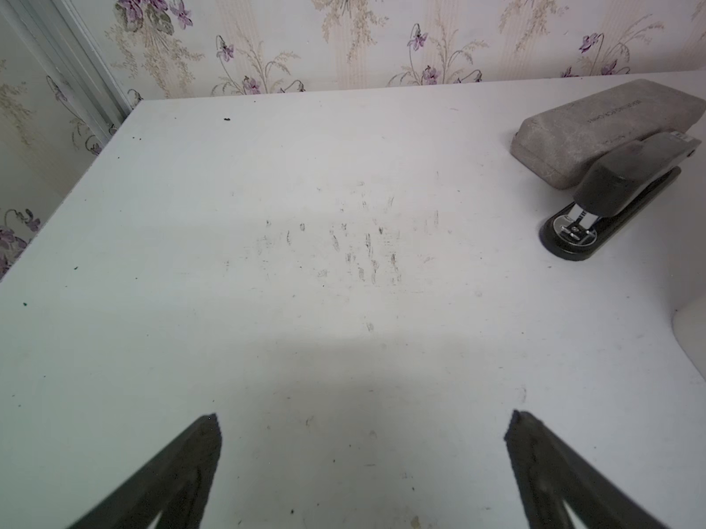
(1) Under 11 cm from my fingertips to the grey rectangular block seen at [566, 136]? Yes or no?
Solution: no
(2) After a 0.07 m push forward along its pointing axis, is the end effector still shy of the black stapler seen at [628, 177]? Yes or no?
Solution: yes
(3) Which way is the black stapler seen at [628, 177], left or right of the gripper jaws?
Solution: right
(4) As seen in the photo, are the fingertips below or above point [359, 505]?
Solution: above
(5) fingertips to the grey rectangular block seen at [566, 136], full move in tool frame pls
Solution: right 16.3 cm; up 6.4 cm; forward 19.6 cm
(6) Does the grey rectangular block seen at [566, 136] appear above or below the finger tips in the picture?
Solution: above
